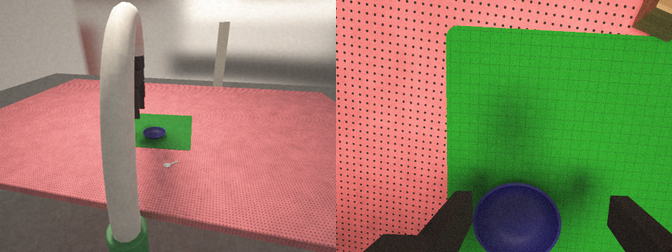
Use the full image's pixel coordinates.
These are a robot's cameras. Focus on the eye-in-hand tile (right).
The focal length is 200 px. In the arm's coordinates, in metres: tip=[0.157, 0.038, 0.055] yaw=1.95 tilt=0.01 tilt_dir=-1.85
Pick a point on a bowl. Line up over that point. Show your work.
Bowl: pixel (517, 223)
Where the gripper would land: (535, 167)
Offset right in the picture ~ -0.018 m
Offset up in the picture ~ -0.067 m
Picture right, in the arm's axes = (cos(yaw), sin(yaw)) = (cos(1.95), sin(1.95)) = (-0.370, 0.929)
Picture up, in the arm's axes = (-sin(yaw), cos(yaw)) = (-0.929, -0.370)
Move = offset right * picture right + offset up * picture up = -0.018 * (-0.370, 0.929) + (-0.067) * (-0.929, -0.370) = (0.069, 0.008) m
Target = tip + move = (0.157, 0.038) + (0.069, 0.008) = (0.226, 0.046) m
Length of the move = sqrt(0.069**2 + 0.008**2) = 0.069 m
Lined up already (within 0.02 m)? 0.069 >= 0.02, so no
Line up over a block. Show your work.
Block: pixel (671, 16)
Where the gripper would land: (535, 167)
Offset right in the picture ~ 0.102 m
Offset up in the picture ~ 0.136 m
Picture right, in the arm's axes = (cos(yaw), sin(yaw)) = (cos(1.95), sin(1.95)) = (-0.370, 0.929)
Picture up, in the arm's axes = (-sin(yaw), cos(yaw)) = (-0.929, -0.370)
Move = offset right * picture right + offset up * picture up = 0.102 * (-0.370, 0.929) + 0.136 * (-0.929, -0.370) = (-0.164, 0.044) m
Target = tip + move = (0.157, 0.038) + (-0.164, 0.044) = (-0.007, 0.082) m
Length of the move = sqrt((-0.164)**2 + 0.044**2) = 0.170 m
Lined up already (within 0.02 m)? 0.170 >= 0.02, so no
